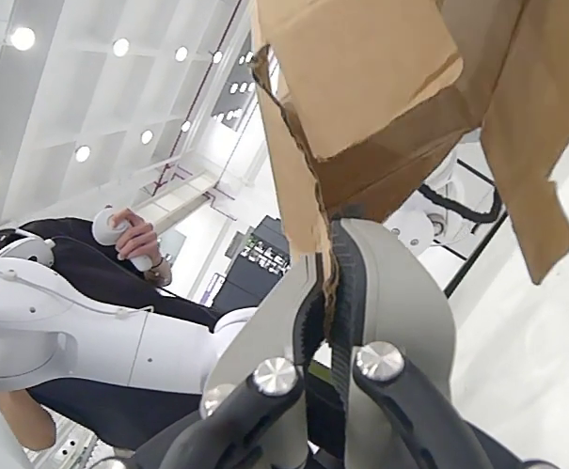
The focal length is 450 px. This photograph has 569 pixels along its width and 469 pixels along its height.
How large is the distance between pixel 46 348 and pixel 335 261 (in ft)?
1.63

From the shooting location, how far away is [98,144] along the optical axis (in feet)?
18.94

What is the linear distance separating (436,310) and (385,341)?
0.02 m

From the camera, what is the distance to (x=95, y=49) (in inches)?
201.10

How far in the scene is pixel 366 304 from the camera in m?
0.10

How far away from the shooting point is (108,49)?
207.81 inches

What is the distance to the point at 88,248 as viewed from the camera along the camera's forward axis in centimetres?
95.6

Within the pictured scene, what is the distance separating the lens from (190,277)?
6.18m

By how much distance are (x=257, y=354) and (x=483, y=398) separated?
474mm

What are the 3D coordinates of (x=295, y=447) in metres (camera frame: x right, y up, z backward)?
(0.002, -0.042, -0.088)

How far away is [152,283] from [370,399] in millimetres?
930

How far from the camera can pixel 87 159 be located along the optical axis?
5.74 meters

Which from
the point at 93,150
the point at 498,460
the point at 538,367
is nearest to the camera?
the point at 498,460

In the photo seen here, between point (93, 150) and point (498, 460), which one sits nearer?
point (498, 460)

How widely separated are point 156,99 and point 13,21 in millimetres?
1991

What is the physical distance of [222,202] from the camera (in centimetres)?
649.6

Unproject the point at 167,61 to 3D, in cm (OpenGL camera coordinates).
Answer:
(-155.6, 228.2, -620.1)

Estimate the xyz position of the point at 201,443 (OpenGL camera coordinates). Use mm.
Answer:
(-14, -34, -74)

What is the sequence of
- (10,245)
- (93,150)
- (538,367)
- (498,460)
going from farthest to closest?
1. (93,150)
2. (10,245)
3. (538,367)
4. (498,460)

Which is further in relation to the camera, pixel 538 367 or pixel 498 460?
pixel 538 367

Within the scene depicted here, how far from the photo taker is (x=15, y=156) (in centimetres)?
467.6

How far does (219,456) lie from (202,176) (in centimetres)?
685.7
